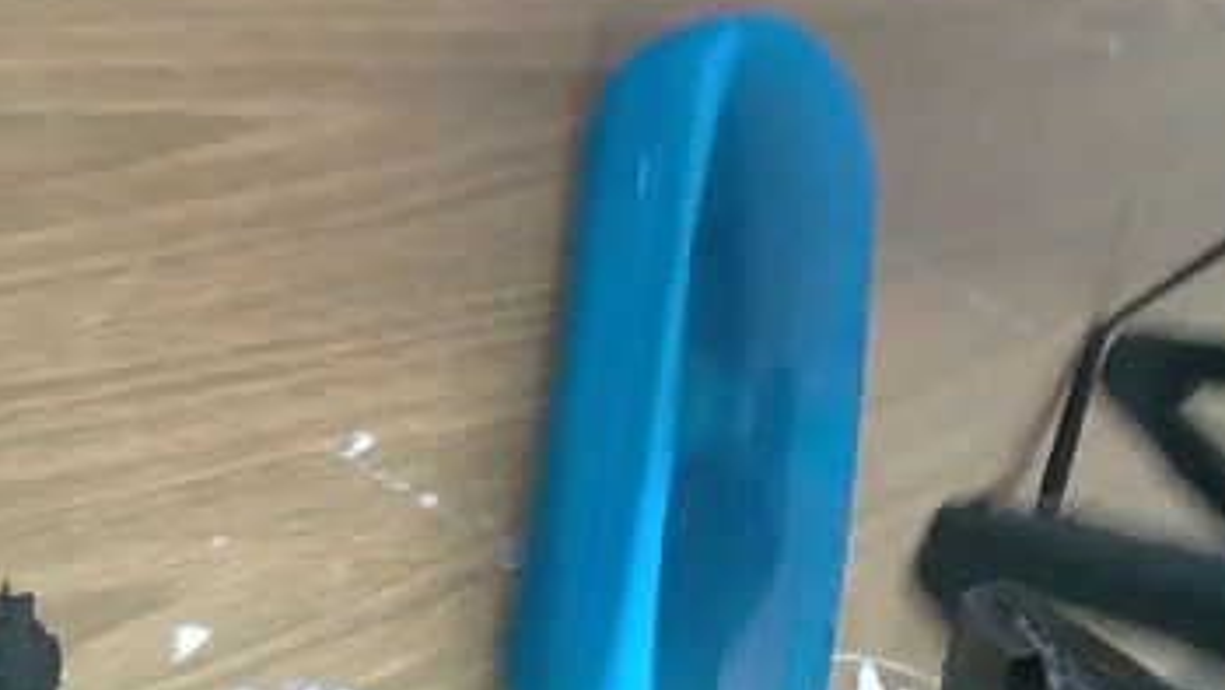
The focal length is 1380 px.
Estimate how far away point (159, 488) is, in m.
0.23
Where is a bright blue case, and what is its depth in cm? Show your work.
Position in the image: (691, 523)
Edges: (555, 414), (856, 460)
Size in the image = √((856 − 555)² + (460 − 414)²) = 304 px
True size ≈ 6.0 cm
Depth = focal length × true size ÷ size in the image = 1380 × 6.0 ÷ 304 = 27.2 cm
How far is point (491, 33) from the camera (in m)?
0.29
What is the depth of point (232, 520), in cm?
24.1
